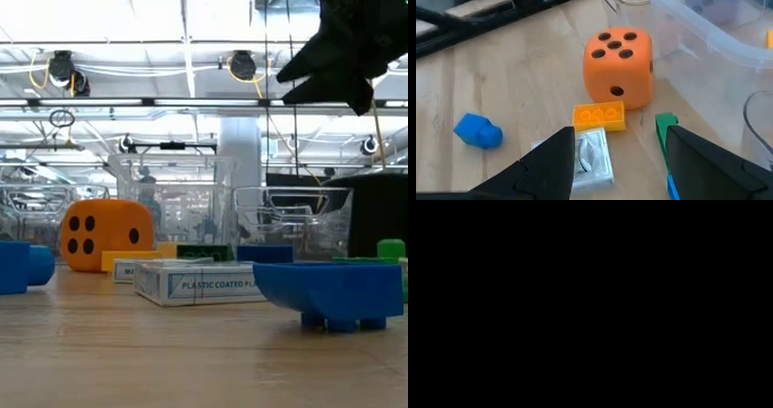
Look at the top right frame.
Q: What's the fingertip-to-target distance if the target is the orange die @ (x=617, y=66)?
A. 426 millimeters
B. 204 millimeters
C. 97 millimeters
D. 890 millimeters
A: B. 204 millimeters
